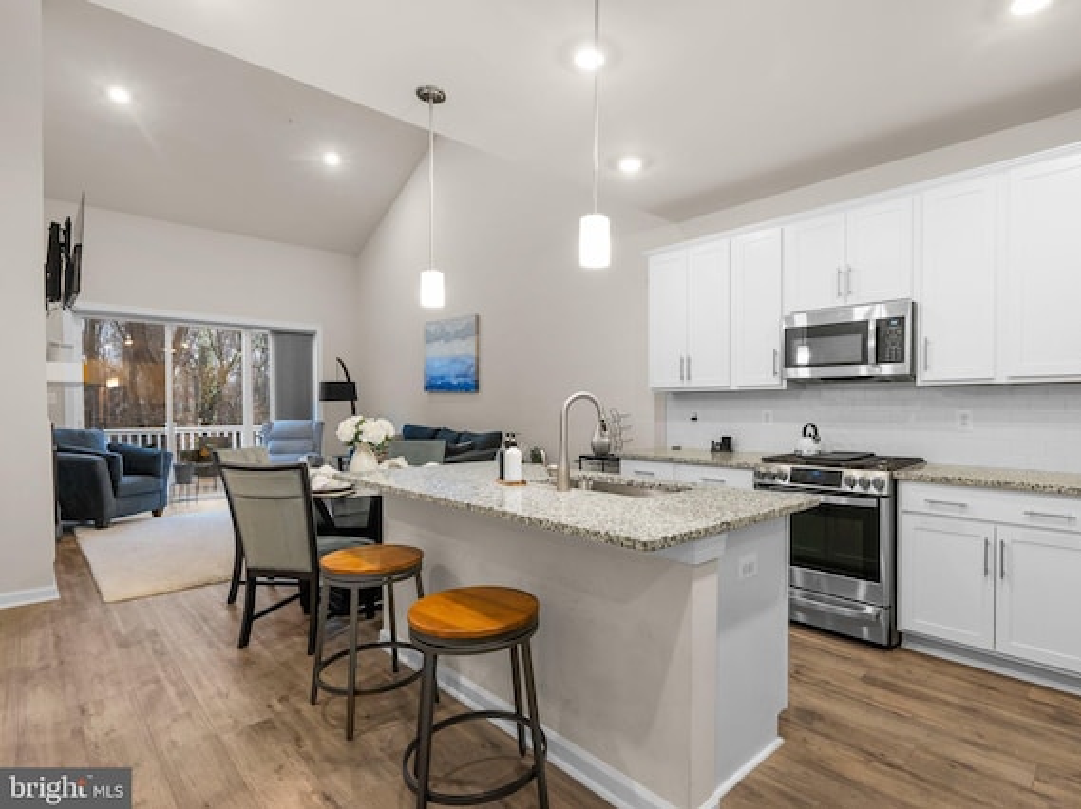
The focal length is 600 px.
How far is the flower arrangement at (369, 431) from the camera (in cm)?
369.5
